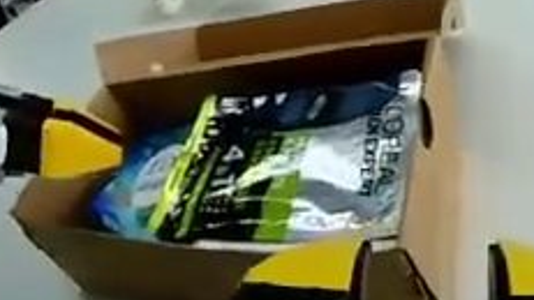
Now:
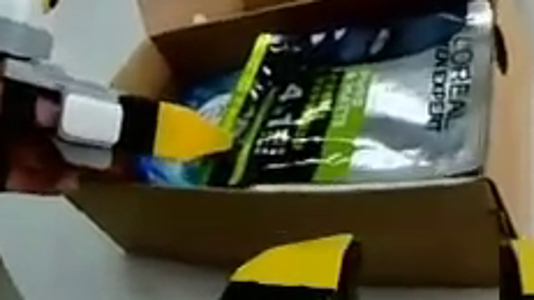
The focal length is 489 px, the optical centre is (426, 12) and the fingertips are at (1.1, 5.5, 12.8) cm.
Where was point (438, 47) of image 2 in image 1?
[370, 115]
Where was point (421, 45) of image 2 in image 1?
[355, 113]
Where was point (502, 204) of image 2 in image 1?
[418, 271]
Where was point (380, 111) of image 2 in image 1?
[315, 175]
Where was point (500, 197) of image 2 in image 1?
[415, 265]
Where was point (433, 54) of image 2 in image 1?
[365, 122]
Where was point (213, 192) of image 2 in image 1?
[161, 245]
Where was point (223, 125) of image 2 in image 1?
[170, 180]
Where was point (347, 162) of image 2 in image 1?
[285, 223]
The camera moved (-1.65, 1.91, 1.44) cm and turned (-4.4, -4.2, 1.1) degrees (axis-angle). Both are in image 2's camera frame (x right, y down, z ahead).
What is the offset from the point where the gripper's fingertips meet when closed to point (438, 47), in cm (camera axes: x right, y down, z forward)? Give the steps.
Match in image 1: (370, 115)
Lens distortion: small
With the camera's turn undone = (370, 115) rotated by (4.4, 4.2, -1.1) degrees = (408, 77)
Shift in x = 408 - 438 = -30 px
Pixels from centre = 408 - 426 = -18 px
Depth = (focal length * move right - pixels from centre * move ahead) / shift = (489 * (-1.65) - (-18) * 1.44) / (-30) = (-806.85 - (-25.92)) / (-30) = -780.93 / (-30) = 26.0 cm
Right of the camera = (x - centre x) * depth / focal length = (438 - 426) * 26.0 / 489 = 0.6 cm
Down from the camera = (y - centre y) * depth / focal length = (47 - 12) * 26.0 / 489 = 1.9 cm
From the fingertips = (right, down, depth) - fingertips = (0.6, 1.9, 26.0) - (1.1, 5.5, 12.8) = (-0.5, -3.6, 13.2) cm
Is that point where the fingertips would close? no
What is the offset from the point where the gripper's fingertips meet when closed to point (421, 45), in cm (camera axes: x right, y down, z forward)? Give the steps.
Match in image 1: (355, 113)
Lens distortion: too large to triangulate
Depth ~ 26.9 cm
Right of the camera = (x - centre x) * depth / focal length = (421 - 426) * 26.9 / 489 = -0.3 cm
Down from the camera = (y - centre y) * depth / focal length = (45 - 12) * 26.9 / 489 = 1.8 cm
From the fingertips = (right, down, depth) - fingertips = (-0.3, 1.8, 26.9) - (1.1, 5.5, 12.8) = (-1.4, -3.7, 14.1) cm
Is that point where the fingertips would close? no
